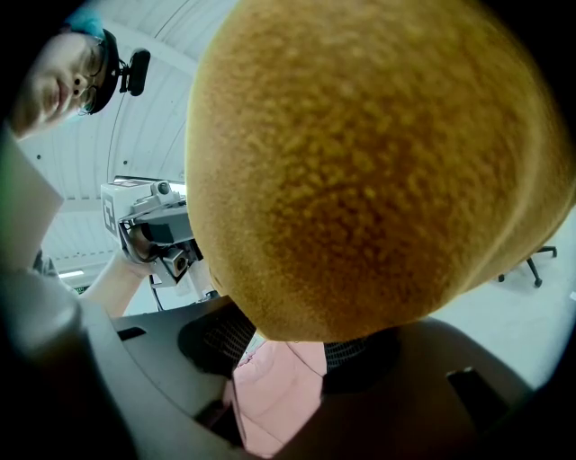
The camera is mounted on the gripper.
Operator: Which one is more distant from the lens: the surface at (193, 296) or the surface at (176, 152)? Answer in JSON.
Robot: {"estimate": "surface at (193, 296)"}
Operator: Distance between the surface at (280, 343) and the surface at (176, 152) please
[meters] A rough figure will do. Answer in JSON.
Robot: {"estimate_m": 2.1}
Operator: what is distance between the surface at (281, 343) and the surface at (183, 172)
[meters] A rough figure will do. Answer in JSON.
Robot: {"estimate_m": 2.3}
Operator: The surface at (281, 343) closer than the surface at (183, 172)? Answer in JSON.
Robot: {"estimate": true}
